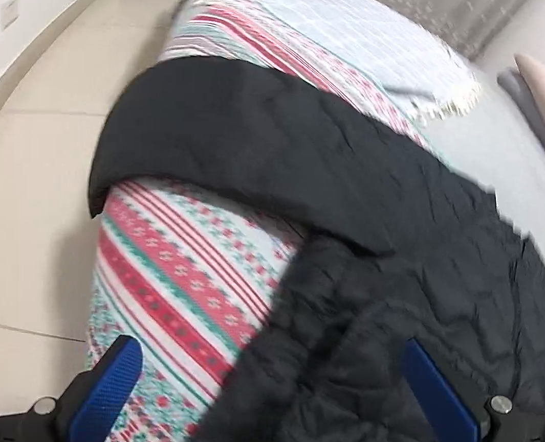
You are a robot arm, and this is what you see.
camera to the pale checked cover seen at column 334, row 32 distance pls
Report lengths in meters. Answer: 0.543 meters from the camera.
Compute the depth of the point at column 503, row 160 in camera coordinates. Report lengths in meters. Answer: Roughly 0.646 meters.
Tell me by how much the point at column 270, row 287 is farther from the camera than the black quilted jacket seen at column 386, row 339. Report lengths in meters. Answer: by 0.031 meters
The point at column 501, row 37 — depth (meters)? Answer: The point at column 501, row 37 sits about 1.719 meters away.
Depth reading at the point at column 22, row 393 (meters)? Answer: 0.368 meters, roughly.
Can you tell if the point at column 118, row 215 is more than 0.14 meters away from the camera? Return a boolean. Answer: True
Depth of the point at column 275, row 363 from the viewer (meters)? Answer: That's 0.160 meters.
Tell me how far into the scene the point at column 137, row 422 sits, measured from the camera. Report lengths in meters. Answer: About 0.136 meters from the camera.
